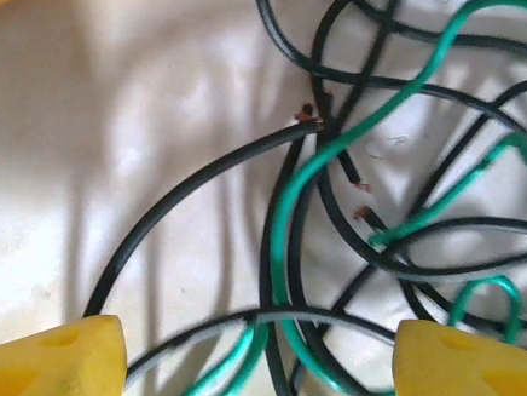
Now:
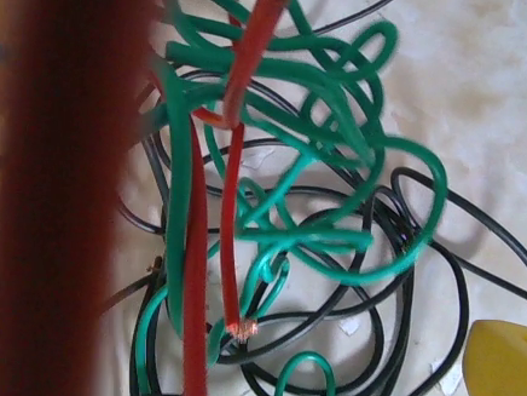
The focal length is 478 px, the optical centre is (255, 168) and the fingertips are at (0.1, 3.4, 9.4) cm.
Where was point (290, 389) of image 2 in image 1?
[464, 317]
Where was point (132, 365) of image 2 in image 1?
[264, 258]
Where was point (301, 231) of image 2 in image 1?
[498, 109]
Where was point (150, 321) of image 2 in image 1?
[296, 204]
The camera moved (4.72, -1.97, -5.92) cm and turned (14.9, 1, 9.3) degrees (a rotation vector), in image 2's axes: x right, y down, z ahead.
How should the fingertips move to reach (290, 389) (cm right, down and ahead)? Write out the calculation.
Match in image 1: (464, 317)
Lens distortion: small
Without the rotation = (464, 317) rotated by (-14.9, -1, -9.3) degrees = (512, 425)
Shift in x = 512 - 290 = 222 px
Pixels from centre = 512 - 255 = 257 px
Depth = (focal length · move right - pixels from centre · move ahead) / shift = (478 · 4.72 - 257 · (-5.92)) / 222 = (2256.16 - (-1521.44)) / 222 = 3777.6 / 222 = 17.0 cm
Right of the camera = (x - centre x) · depth / focal length = (290 - 255) · 17.0 / 478 = 1.2 cm
Down from the camera = (y - centre y) · depth / focal length = (389 - 168) · 17.0 / 478 = 7.9 cm
Offset = (right, down, depth) - fingertips = (1.2, 7.9, 17.0) - (0.1, 3.4, 9.4) = (1.1, 4.5, 7.6) cm
Would the fingertips close on that exact spot? no
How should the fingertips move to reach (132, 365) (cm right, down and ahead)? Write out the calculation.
Match in image 1: (264, 258)
Lens distortion: small
Without the rotation = (264, 258) rotated by (-14.9, -1, -9.3) degrees = (282, 394)
Shift in x = 282 - 132 = 150 px
Pixels from centre = 282 - 255 = 27 px
Depth = (focal length · move right - pixels from centre · move ahead) / shift = (478 · 4.72 - 27 · (-5.92)) / 150 = (2256.16 - (-159.84)) / 150 = 2416 / 150 = 16.1 cm
Right of the camera = (x - centre x) · depth / focal length = (132 - 255) · 16.1 / 478 = -4.1 cm
Down from the camera = (y - centre y) · depth / focal length = (365 - 168) · 16.1 / 478 = 6.6 cm
Offset = (right, down, depth) - fingertips = (-4.1, 6.6, 16.1) - (0.1, 3.4, 9.4) = (-4.2, 3.2, 6.7) cm
Would the fingertips close on that exact spot? no
